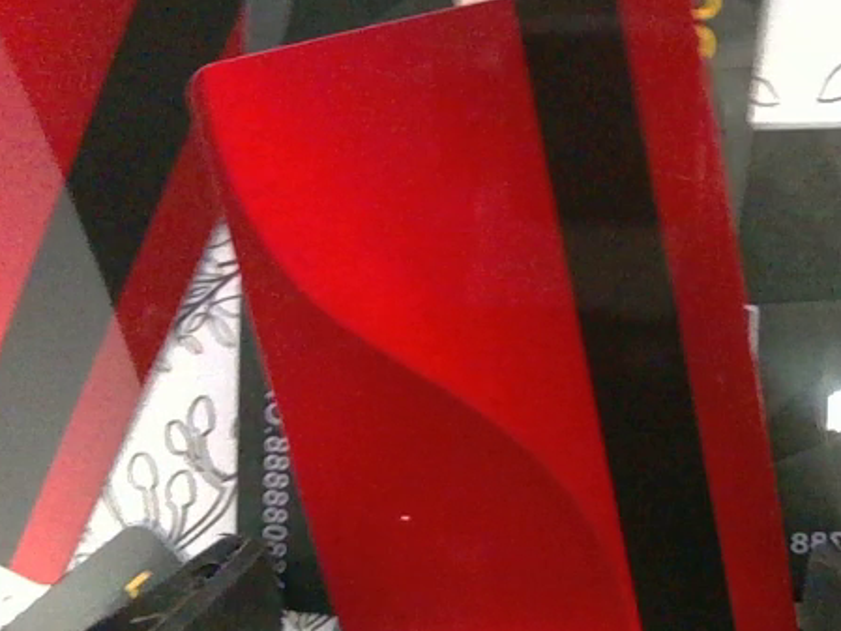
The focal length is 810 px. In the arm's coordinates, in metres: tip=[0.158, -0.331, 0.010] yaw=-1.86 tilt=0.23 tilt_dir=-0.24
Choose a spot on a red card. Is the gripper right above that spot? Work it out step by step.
Red card: at (469, 150)
Where the gripper would land: (545, 582)
Error right in the picture ≈ -0.007 m
Error up in the picture ≈ 0.050 m
Picture right, in the arm's axes = (cos(yaw), sin(yaw)) = (cos(-1.86), sin(-1.86)) = (-0.285, -0.958)
Picture up, in the arm's axes = (-sin(yaw), cos(yaw)) = (0.958, -0.285)
Move = error right × picture right + error up × picture up = -0.007 × (-0.285, -0.958) + 0.050 × (0.958, -0.285) = (0.050, -0.008) m
New position = tip + move = (0.158, -0.331) + (0.050, -0.008) = (0.208, -0.339) m
Length of the move = √(0.050² + (-0.008)²) = 0.051 m
Lined up (within 0.02 m)? 0.051 ≥ 0.02, so no
